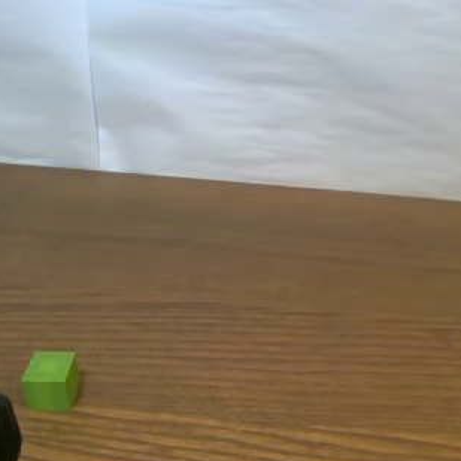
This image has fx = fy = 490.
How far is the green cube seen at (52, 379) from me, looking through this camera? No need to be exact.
30 cm
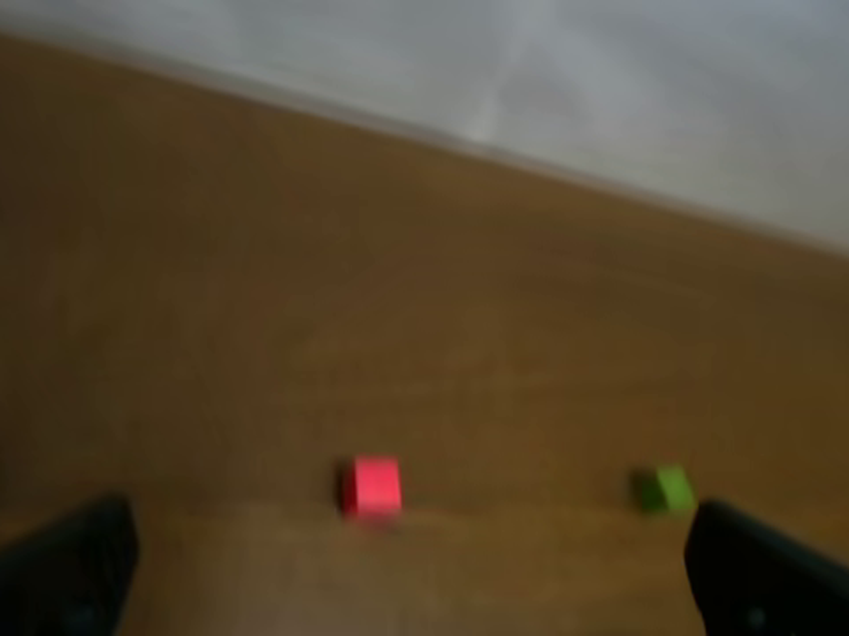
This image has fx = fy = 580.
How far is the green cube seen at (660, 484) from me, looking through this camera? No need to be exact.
41 cm
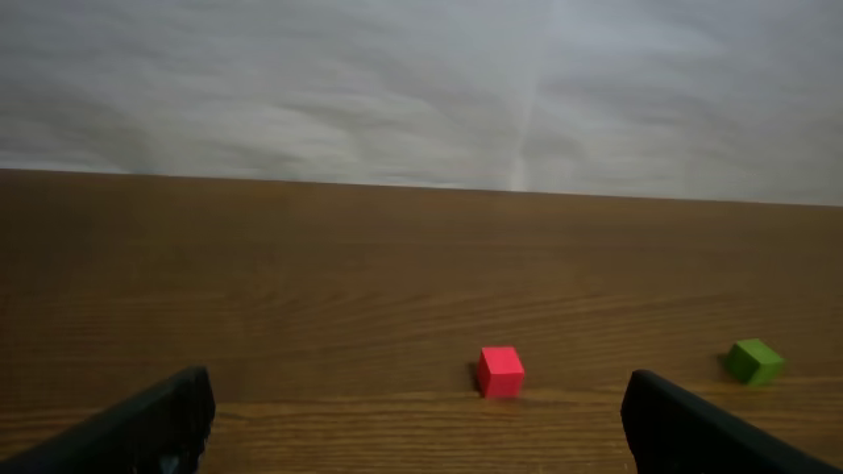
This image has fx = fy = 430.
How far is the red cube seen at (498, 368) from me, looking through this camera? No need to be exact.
31 cm
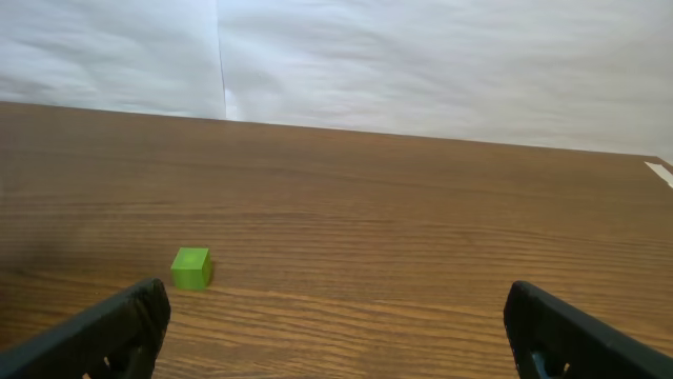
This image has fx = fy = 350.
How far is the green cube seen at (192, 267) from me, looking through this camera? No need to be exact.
30 cm
